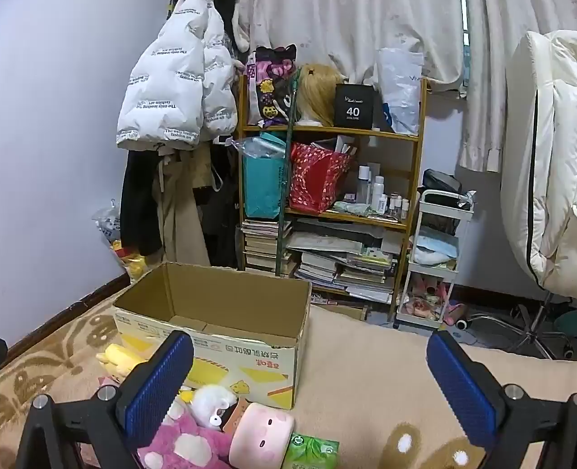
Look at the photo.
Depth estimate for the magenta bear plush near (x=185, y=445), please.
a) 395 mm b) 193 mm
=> b)
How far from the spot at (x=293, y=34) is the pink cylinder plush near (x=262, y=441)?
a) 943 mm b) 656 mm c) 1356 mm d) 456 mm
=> c)
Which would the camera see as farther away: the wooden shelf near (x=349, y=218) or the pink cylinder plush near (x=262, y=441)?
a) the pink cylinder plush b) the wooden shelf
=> b)
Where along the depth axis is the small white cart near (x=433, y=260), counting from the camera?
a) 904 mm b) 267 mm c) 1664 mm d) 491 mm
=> a)
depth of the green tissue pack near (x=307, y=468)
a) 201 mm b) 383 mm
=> a)
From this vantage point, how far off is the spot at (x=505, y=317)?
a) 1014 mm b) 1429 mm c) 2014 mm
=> a)
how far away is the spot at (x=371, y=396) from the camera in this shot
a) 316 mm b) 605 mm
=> a)
